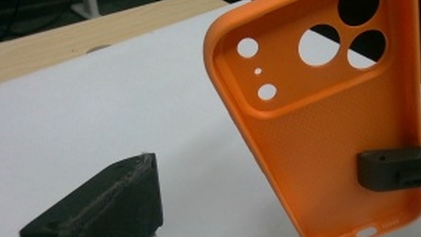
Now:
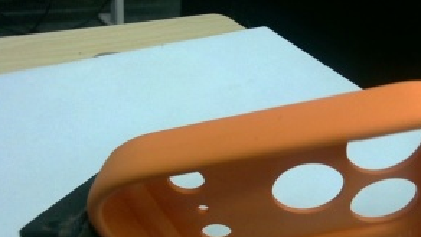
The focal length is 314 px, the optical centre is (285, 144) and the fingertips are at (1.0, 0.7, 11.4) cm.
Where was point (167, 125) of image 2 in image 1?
[172, 109]
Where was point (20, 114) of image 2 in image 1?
[35, 117]
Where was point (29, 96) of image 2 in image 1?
[38, 98]
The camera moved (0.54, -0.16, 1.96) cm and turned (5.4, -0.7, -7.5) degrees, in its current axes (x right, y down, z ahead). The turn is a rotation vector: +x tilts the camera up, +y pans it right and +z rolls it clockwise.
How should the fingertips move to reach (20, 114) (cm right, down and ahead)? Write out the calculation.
In image 1: (35, 117)
Lens distortion: small
Corrected for the turn = (35, 117) rotated by (-5.4, 0.7, 7.5) degrees = (47, 115)
Shift in x = 47 − 20 = 27 px
Pixels from centre = 47 − 285 = -238 px
Depth = (focal length × move right − pixels from centre × move ahead) / shift = (314 × 0.54 − (-238) × 1.96) / 27 = (169.56 − (-466.48)) / 27 = 636.04 / 27 = 23.6 cm
Right of the camera ≈ -20.1 cm
Down from the camera ≈ -2.3 cm
From the fingertips = (right, down, depth) − fingertips = (-20.1, -2.3, 23.6) − (1.0, 0.7, 11.4) = (-21.1, -3.0, 12.2) cm
Between the fingers? no
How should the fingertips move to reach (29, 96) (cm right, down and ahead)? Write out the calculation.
In image 1: (38, 98)
Lens distortion: small
Corrected for the turn = (38, 98) rotated by (-5.4, 0.7, 7.5) degrees = (53, 97)
Shift in x = 53 − 29 = 24 px
Pixels from centre = 53 − 285 = -232 px
Depth = (focal length × move right − pixels from centre × move ahead) / shift = (314 × 0.54 − (-232) × 1.96) / 24 = (169.56 − (-454.72)) / 24 = 624.28 / 24 = 26.0 cm
Right of the camera ≈ -21.5 cm
Down from the camera ≈ -4.1 cm
From the fingertips = (right, down, depth) − fingertips = (-21.5, -4.1, 26.0) − (1.0, 0.7, 11.4) = (-22.5, -4.8, 14.6) cm
Between the fingers? no
